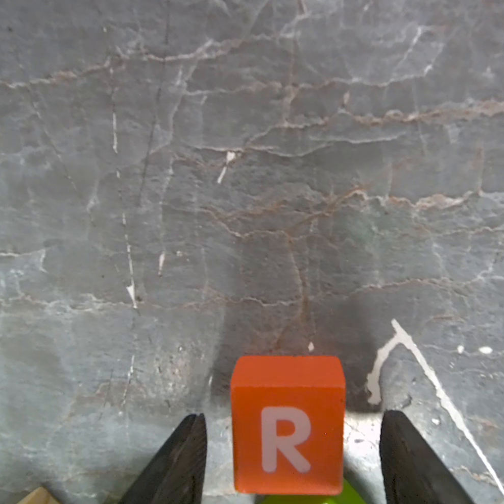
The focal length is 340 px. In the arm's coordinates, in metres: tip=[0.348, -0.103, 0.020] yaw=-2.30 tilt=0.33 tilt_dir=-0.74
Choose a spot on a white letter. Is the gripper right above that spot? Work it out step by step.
White letter: pixel (274, 413)
Where the gripper would land: (293, 436)
Error right in the image ≈ -0.005 m
Error up in the image ≈ 0.013 m
Image right, in the arm's axes = (cos(yaw), sin(yaw)) = (cos(-2.30), sin(-2.30)) = (-0.666, -0.746)
Image up, in the arm's axes = (-sin(yaw), cos(yaw)) = (0.746, -0.666)
Move = error right × image right + error up × image up = -0.005 × (-0.666, -0.746) + 0.013 × (0.746, -0.666) = (0.013, -0.005) m
Target = tip + move = (0.348, -0.103) + (0.013, -0.005) = (0.361, -0.108) m
Distance to move = √(0.013² + (-0.005)²) = 0.014 m
Lined up (within 0.02 m)? 0.014 < 0.02, so yes
